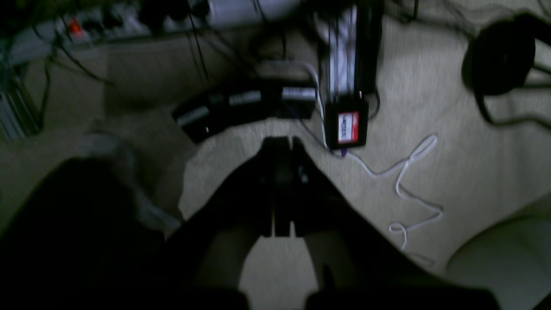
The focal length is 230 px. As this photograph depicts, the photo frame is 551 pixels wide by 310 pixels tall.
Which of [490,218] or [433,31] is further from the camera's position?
[490,218]

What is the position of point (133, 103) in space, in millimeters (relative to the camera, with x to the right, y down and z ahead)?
(-331, -122, 525)

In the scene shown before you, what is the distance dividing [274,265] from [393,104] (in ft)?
1.95

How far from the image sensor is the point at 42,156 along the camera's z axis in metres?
0.58

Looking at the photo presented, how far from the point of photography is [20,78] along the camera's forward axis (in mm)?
489

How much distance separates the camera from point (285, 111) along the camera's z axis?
1.736 feet

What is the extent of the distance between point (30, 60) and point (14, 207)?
0.46 m

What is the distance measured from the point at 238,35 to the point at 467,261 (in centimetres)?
98.0

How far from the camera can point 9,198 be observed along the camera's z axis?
0.64 meters

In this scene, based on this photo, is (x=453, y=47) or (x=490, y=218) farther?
(x=490, y=218)

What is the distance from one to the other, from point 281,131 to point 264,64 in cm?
16.1

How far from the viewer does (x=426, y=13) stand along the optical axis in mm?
467

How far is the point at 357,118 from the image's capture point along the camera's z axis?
49.4 cm

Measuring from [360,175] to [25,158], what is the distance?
2.862 ft

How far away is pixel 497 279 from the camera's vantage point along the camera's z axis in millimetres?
704

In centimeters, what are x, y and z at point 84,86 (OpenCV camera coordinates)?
(-42.6, -15.5, 50.3)

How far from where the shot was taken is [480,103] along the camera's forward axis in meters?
0.56

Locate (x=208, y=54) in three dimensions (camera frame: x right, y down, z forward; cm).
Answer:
(-14.7, -21.0, 47.9)

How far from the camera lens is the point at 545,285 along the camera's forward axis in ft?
2.13

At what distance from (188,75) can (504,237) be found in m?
1.07
